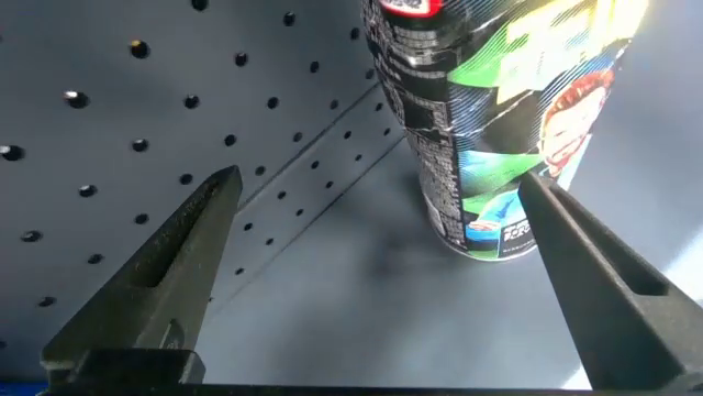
the surface at (x=680, y=193) z-depth ... 7.4 in
the surface at (x=565, y=160) z-depth ... 4.9 in
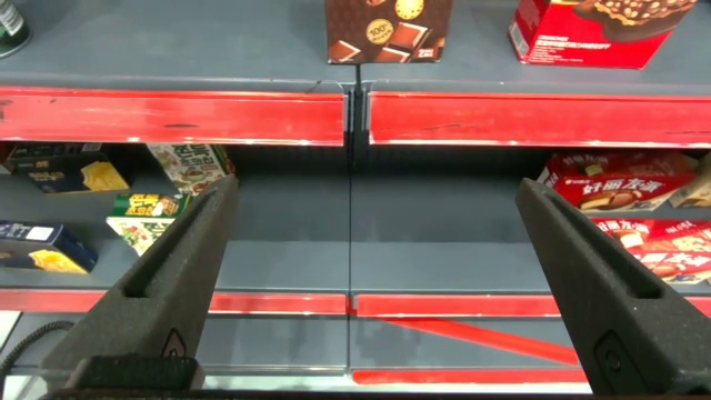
the surface at (x=653, y=237) z-depth ... 22.0 in
the surface at (x=393, y=322) z-depth ... 36.8 in
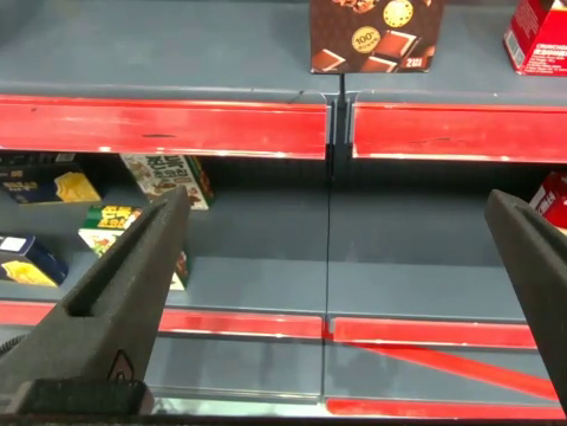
the surface at (x=364, y=265) z-depth ... 26.2 in
the surface at (x=280, y=232) z-depth ... 27.9 in
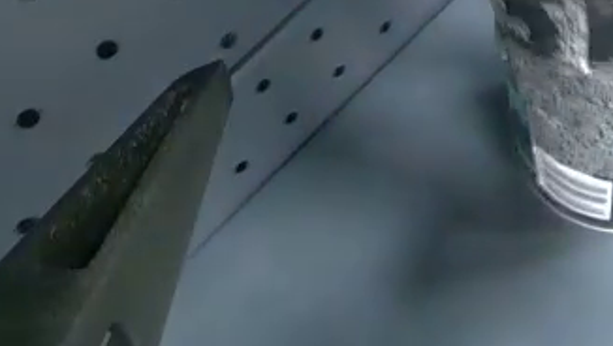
the surface at (x=286, y=209) z-depth ... 9.3 in
the surface at (x=341, y=64) z-depth ... 9.0 in
